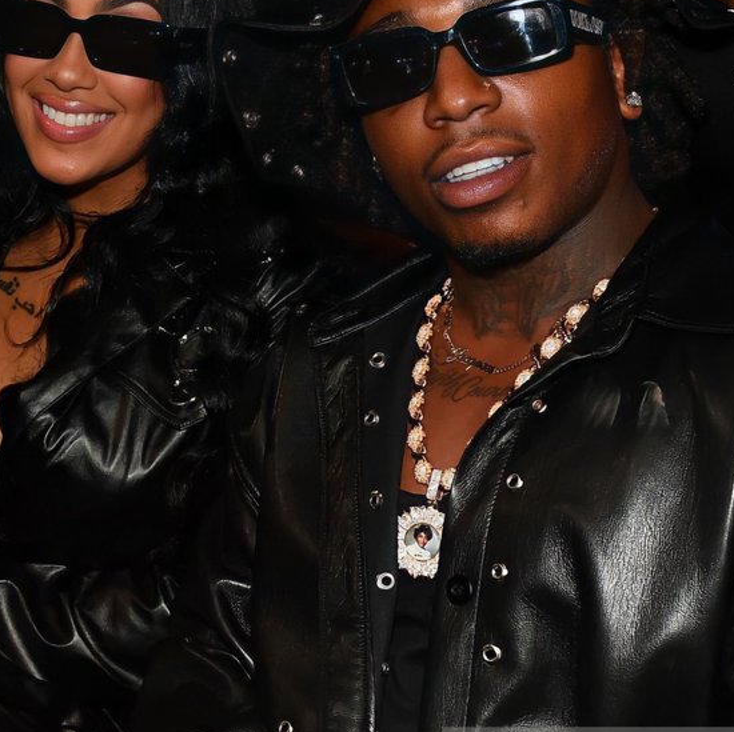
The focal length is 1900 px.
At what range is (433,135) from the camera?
5.76 ft

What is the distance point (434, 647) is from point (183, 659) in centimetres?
36

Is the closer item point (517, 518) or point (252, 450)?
point (517, 518)

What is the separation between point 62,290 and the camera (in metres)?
2.32

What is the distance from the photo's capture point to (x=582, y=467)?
1605mm

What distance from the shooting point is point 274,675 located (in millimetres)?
1753

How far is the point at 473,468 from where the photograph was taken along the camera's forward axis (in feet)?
5.43

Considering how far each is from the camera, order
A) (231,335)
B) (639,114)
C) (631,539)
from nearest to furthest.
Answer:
(631,539) < (639,114) < (231,335)

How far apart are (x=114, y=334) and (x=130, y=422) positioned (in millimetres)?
112

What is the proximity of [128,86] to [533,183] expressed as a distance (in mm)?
727

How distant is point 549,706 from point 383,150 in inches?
21.9

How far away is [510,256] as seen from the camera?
1.74 m

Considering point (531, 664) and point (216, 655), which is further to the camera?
point (216, 655)

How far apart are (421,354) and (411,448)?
0.12 m

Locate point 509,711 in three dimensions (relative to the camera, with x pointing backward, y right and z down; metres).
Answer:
(-1.59, 0.12, 0.29)

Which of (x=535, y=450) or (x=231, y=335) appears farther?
(x=231, y=335)

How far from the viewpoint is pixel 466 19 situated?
172 centimetres

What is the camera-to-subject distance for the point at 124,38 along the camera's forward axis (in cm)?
226

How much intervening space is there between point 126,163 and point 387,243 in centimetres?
34

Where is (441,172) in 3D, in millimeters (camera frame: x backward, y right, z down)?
(-1755, 67, -176)

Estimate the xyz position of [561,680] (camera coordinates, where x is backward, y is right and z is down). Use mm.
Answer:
(-1596, 164, 266)

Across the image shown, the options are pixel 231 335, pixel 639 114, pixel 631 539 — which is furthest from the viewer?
pixel 231 335

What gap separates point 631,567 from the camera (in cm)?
156
